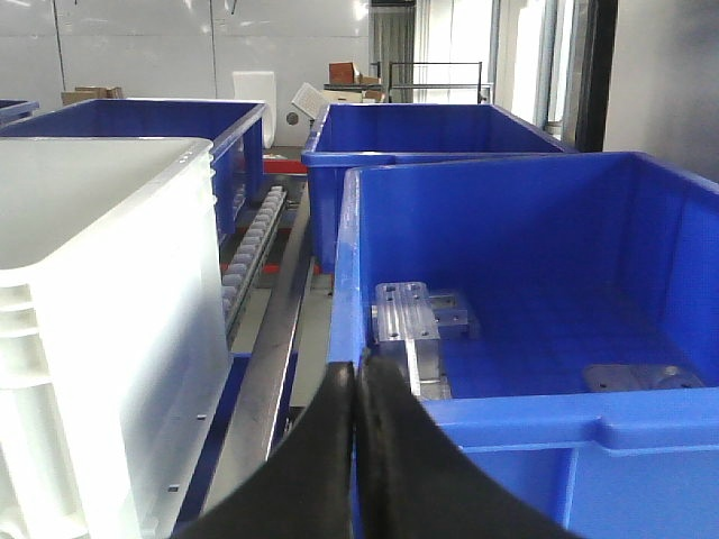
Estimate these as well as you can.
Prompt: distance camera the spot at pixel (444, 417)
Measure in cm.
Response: 25 cm

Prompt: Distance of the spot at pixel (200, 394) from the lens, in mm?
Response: 509 mm

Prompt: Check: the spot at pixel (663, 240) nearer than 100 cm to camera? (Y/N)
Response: Y

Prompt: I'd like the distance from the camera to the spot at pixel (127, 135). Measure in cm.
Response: 111 cm

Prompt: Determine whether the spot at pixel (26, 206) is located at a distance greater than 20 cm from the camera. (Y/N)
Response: Y

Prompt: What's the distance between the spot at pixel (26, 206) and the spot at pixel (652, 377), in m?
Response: 0.58 m

